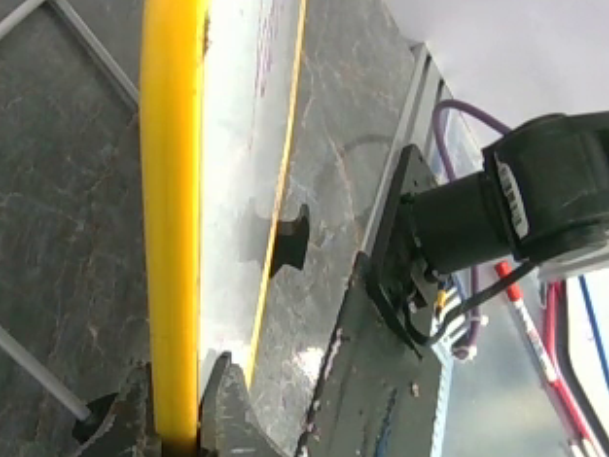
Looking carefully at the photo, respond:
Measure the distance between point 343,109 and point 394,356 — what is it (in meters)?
0.186

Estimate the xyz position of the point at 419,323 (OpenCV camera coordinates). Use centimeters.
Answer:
(7.4, 6.4, 51.8)

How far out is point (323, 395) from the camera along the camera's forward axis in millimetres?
400

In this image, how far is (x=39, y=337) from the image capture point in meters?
0.248

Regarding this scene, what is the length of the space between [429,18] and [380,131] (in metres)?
0.226

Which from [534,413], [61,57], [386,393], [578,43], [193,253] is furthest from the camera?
[578,43]

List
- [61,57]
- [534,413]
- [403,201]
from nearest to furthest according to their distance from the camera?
[61,57] → [403,201] → [534,413]

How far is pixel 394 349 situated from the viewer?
0.493m

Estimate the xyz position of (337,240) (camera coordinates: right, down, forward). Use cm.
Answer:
(1.9, 0.8, 48.1)

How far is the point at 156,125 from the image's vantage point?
7.1 cm

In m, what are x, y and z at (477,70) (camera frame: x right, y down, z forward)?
(0.171, -0.158, 0.816)

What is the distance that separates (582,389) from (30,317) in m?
0.739

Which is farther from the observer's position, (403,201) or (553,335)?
(553,335)

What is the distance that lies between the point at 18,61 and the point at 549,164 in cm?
33.0

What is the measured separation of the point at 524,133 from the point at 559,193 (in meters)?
0.043

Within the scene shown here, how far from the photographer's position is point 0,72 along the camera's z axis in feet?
0.896

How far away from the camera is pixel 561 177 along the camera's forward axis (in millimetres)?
488

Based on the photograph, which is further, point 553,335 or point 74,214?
point 553,335

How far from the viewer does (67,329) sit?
0.259m

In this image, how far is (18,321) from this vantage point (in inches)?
9.50

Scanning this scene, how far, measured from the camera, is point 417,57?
794mm

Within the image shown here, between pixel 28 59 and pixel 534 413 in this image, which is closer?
pixel 28 59
